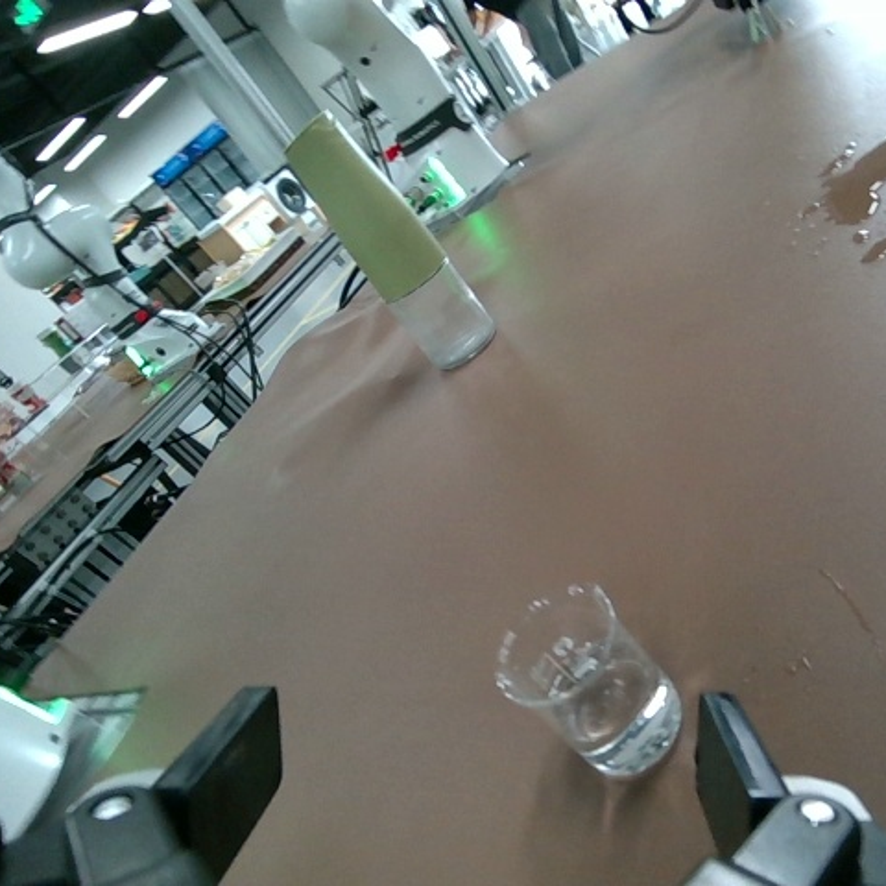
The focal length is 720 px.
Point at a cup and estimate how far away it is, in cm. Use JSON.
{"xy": [624, 718], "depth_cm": 25.5}
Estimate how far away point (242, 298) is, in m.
1.930
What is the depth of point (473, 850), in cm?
27.6
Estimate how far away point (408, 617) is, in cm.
41.4
